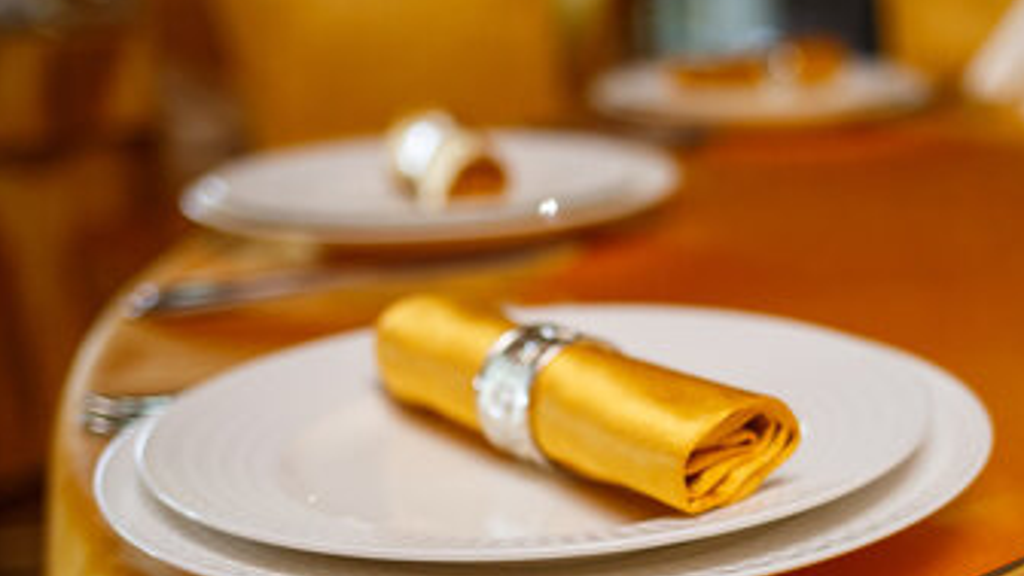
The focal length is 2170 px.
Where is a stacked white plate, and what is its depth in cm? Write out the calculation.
Position in the image: (522, 525)
Edge pixels: (102, 501), (985, 446)
Size in pixels = √((985 − 102)² + (501 − 446)²) = 885 px
Real size ≈ 27.7 cm
Distance from the camera = focal length × real size ÷ size in pixels = 2170 × 27.7 ÷ 885 = 67.9 cm
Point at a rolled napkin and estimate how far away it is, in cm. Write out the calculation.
Position in the image: (592, 406)
Edge pixels: (379, 336), (778, 464)
Size in pixels = √((778 − 379)² + (464 − 336)²) = 419 px
Real size ≈ 12.8 cm
Distance from the camera = focal length × real size ÷ size in pixels = 2170 × 12.8 ÷ 419 = 66.3 cm
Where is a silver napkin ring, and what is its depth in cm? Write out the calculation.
Position in the image: (516, 385)
Edge pixels: (498, 446), (537, 324)
Size in pixels = √((537 − 498)² + (446 − 324)²) = 128 px
Real size ≈ 4.1 cm
Distance from the camera = focal length × real size ÷ size in pixels = 2170 × 4.1 ÷ 128 = 69.5 cm
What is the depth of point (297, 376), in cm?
77.4
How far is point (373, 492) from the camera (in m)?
0.698
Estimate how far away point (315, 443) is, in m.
0.730
